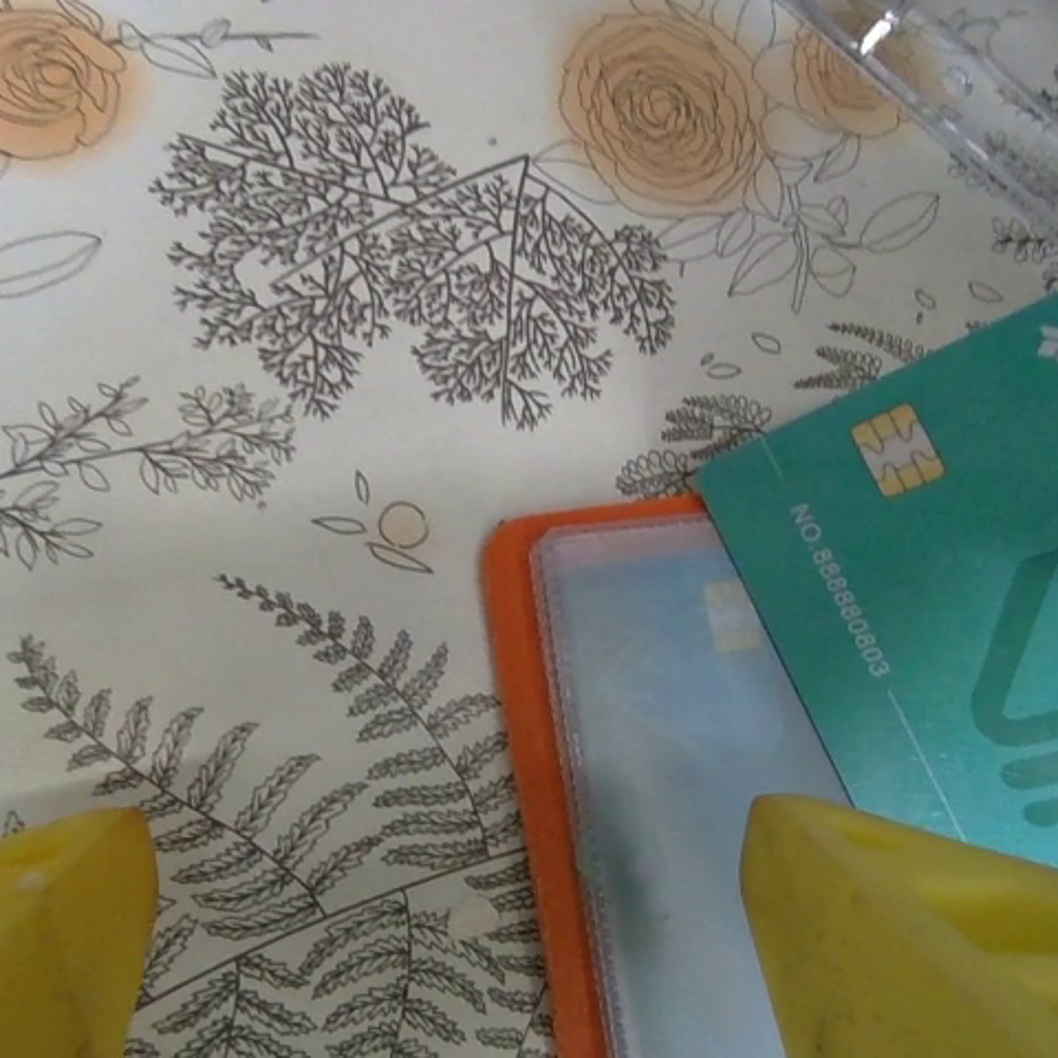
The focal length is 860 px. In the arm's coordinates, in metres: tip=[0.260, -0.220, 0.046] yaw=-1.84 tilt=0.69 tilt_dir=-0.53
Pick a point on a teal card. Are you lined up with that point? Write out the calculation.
Teal card: pixel (955, 594)
Where the gripper would land if lowered vertically: (402, 814)
Offset right in the image: about 0.070 m
Offset up in the image: about 0.029 m
Image right, in the arm's axes = (cos(yaw), sin(yaw)) = (cos(-1.84), sin(-1.84)) = (-0.266, -0.964)
Image up, in the arm's axes = (-sin(yaw), cos(yaw)) = (0.964, -0.266)
Move = offset right * image right + offset up * image up = 0.070 * (-0.266, -0.964) + 0.029 * (0.964, -0.266) = (0.009, -0.075) m
Goal = tip + move = (0.260, -0.220) + (0.009, -0.075) = (0.269, -0.295) m
Distance to move = sqrt(0.009^2 + (-0.075)^2) = 0.076 m
Lined up (within 0.02 m)? 0.076 >= 0.02, so no
